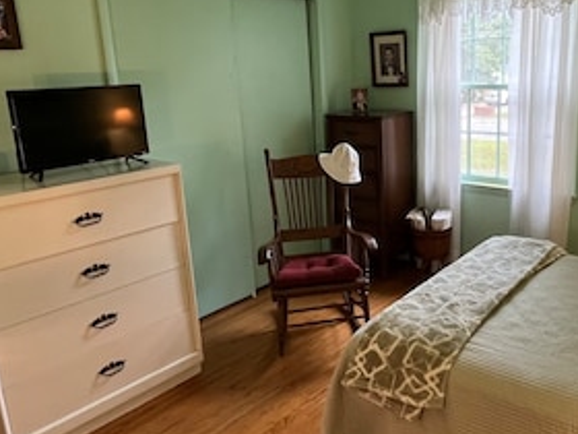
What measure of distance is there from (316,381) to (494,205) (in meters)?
1.75

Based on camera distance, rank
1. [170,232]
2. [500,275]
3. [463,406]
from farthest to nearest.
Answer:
[170,232] > [500,275] > [463,406]

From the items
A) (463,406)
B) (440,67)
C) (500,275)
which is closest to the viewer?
(463,406)

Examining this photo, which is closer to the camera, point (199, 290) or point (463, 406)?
point (463, 406)

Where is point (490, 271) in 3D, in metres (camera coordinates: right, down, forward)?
(0.95, 0.25, 2.25)

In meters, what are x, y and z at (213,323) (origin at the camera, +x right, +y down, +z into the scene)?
(-0.41, 0.65, 3.40)

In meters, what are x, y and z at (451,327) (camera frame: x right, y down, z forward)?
(0.61, 0.40, 1.83)

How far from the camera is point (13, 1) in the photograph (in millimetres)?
2449

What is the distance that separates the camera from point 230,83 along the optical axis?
10.9 feet

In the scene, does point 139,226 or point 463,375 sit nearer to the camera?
point 463,375

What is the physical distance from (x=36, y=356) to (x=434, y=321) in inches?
61.4

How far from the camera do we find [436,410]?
1715mm

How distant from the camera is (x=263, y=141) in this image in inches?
142

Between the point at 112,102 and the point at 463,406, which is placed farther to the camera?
the point at 112,102

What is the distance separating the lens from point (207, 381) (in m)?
2.77

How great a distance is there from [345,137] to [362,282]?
122 cm

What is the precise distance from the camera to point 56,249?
2260 millimetres

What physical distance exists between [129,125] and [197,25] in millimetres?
867

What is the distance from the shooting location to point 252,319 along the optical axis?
11.1ft

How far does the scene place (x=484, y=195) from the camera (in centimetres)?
344

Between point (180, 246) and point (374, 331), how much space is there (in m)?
1.14

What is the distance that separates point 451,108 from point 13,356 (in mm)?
2722

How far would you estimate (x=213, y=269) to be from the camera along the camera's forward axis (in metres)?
3.49
